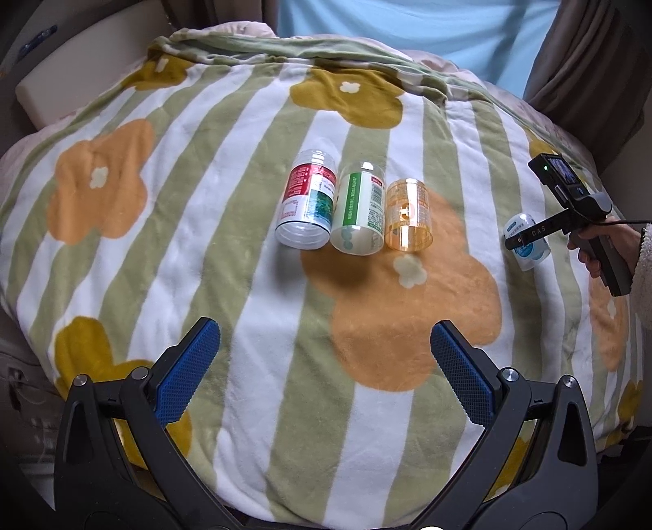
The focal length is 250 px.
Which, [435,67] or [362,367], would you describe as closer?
[362,367]

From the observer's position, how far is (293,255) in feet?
1.006

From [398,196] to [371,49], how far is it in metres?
0.505

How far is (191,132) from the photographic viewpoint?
1.260ft

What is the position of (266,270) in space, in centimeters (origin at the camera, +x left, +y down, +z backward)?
(7.1, 2.3, -29.4)

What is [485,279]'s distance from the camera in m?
0.304

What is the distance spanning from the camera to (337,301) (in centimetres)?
28.3

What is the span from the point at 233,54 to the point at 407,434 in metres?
0.871

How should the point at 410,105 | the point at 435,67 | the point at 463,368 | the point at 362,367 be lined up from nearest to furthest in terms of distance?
the point at 463,368
the point at 362,367
the point at 410,105
the point at 435,67

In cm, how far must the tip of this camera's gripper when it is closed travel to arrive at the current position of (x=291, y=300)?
15.5

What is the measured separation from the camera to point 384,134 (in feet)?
1.372

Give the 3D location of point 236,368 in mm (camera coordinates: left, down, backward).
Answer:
(96, 126, -237)

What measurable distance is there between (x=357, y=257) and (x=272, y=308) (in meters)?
0.121

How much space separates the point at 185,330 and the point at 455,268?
351mm

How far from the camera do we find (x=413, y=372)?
0.248m

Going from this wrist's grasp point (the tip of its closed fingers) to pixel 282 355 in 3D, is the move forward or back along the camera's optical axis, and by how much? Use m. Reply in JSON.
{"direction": "forward", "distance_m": 0.118}

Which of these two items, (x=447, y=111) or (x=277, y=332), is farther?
(x=447, y=111)

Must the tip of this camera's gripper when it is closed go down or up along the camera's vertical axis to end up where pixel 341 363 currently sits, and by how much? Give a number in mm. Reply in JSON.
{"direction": "down", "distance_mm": 85}

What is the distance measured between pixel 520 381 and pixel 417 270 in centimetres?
25.5

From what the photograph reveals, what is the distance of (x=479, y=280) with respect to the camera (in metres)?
0.303

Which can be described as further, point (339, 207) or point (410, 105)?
point (410, 105)

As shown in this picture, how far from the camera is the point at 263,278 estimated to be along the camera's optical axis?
289 millimetres

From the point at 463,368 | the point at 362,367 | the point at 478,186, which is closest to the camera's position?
the point at 463,368

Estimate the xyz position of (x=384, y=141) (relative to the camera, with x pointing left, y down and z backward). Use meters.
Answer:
(-0.105, -0.196, -0.409)

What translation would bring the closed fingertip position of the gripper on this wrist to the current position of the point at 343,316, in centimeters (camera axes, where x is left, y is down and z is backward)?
(-2.0, 3.7, -14.4)

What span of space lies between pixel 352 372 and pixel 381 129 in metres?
0.407

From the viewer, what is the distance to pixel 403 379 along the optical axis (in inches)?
9.58
